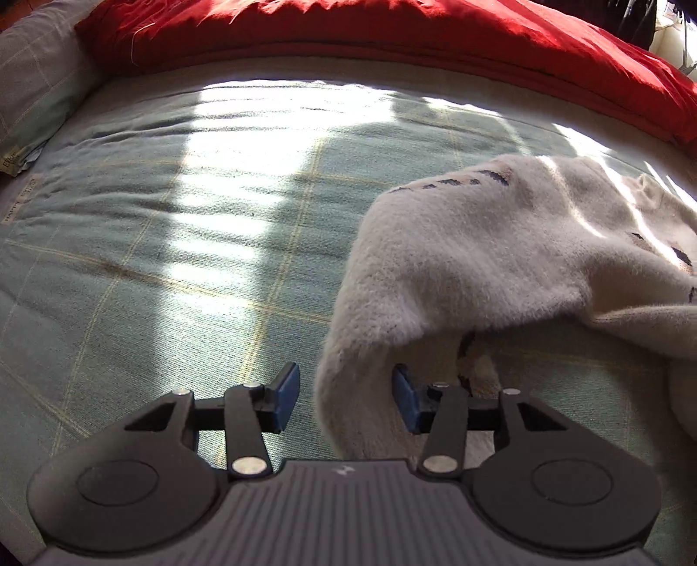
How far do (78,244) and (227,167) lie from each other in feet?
0.641

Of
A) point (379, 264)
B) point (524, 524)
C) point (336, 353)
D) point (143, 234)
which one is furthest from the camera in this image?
point (143, 234)

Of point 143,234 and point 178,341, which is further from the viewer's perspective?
point 143,234

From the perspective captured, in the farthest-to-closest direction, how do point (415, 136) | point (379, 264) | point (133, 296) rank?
1. point (415, 136)
2. point (133, 296)
3. point (379, 264)

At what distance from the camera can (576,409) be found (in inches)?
7.71

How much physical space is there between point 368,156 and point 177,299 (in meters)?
0.237

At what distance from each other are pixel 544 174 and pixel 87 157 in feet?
2.084

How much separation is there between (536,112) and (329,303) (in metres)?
0.464

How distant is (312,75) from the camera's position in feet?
1.396

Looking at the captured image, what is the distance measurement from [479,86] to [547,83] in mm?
167

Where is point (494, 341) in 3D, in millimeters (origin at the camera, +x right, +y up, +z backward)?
(108, -35, -216)

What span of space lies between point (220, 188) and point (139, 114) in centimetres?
31.7

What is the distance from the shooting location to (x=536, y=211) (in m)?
0.262

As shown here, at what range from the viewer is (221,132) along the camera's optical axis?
0.351 metres

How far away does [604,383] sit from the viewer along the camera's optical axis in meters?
0.202

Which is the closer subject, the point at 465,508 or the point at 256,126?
the point at 465,508

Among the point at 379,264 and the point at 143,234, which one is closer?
the point at 379,264

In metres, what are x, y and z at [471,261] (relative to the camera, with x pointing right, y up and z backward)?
(0.081, 0.020, -0.196)

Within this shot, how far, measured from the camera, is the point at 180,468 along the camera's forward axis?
0.178ft

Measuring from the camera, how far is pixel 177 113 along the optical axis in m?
0.385

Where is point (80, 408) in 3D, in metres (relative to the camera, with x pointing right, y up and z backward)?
(-0.219, -0.095, -0.188)

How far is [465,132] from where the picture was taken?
1.169ft

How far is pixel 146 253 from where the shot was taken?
0.855ft
